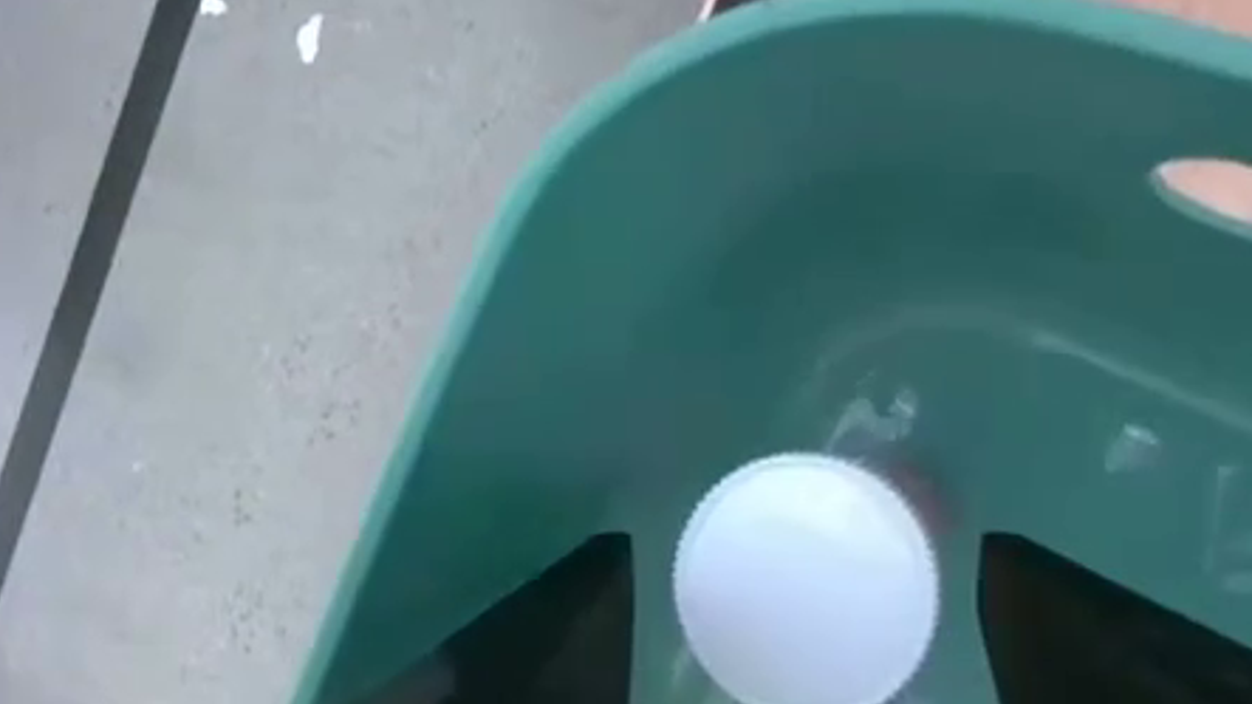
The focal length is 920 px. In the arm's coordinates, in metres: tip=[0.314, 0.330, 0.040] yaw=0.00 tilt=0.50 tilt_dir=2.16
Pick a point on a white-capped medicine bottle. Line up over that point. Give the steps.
White-capped medicine bottle: pixel (804, 589)
Spot straight below the gripper: (813, 579)
Gap right in the image: about 0.005 m
Gap up in the image: about 0.002 m
Image right, in the arm's axes = (cos(yaw), sin(yaw)) = (cos(0.00), sin(0.00)) = (1.000, 0.000)
Image up, in the arm's axes = (-sin(yaw), cos(yaw)) = (0.000, 1.000)
Move = gap right * image right + gap up * image up = 0.005 * (1.000, 0.000) + 0.002 * (0.000, 1.000) = (0.005, 0.002) m
New position = tip + move = (0.314, 0.330) + (0.005, 0.002) = (0.319, 0.332) m
Distance to move = sqrt(0.005^2 + 0.002^2) = 0.005 m
Lined up to begin with (within 0.02 m)? 0.005 < 0.02, so yes
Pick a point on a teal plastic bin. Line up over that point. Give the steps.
Teal plastic bin: pixel (662, 270)
Spot straight below the gripper: (813, 579)
Gap right in the image: about -0.011 m
Gap up in the image: about 0.034 m
Image right, in the arm's axes = (cos(yaw), sin(yaw)) = (cos(0.00), sin(0.00)) = (1.000, 0.000)
Image up, in the arm's axes = (-sin(yaw), cos(yaw)) = (0.000, 1.000)
Move = gap right * image right + gap up * image up = -0.011 * (1.000, 0.000) + 0.034 * (0.000, 1.000) = (-0.011, 0.034) m
New position = tip + move = (0.314, 0.330) + (-0.011, 0.034) = (0.303, 0.364) m
Distance to move = sqrt((-0.011)^2 + 0.034^2) = 0.036 m
Lined up to begin with (within 0.02 m)? 0.036 >= 0.02, so no
